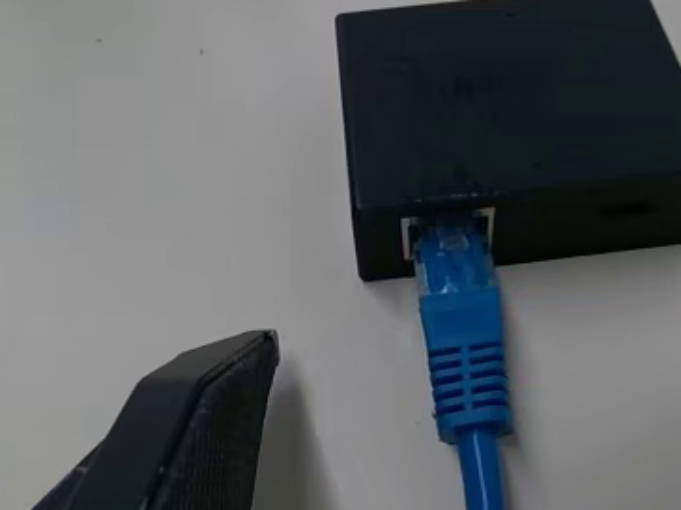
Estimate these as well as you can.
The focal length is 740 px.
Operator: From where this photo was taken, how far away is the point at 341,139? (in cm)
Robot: Around 13.8 cm.
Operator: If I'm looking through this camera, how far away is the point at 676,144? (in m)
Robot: The depth is 0.105 m.
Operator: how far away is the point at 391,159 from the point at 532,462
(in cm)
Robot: Best guess: 4.8 cm.
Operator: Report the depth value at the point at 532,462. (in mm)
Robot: It's about 101 mm away.
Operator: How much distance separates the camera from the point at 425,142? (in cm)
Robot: The depth is 11.1 cm.
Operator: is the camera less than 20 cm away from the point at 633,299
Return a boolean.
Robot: True
